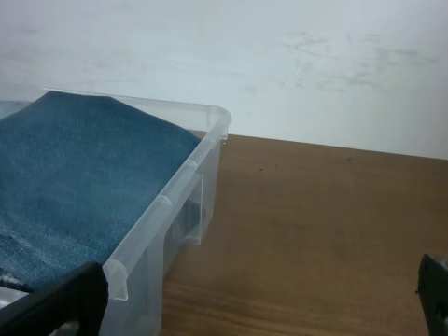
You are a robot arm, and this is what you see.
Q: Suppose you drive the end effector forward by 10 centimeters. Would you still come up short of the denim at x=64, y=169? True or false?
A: true
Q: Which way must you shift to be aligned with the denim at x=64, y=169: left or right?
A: left
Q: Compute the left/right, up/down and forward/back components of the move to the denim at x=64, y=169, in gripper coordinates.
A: left: 16.6 centimeters / down: 4.2 centimeters / forward: 17.0 centimeters
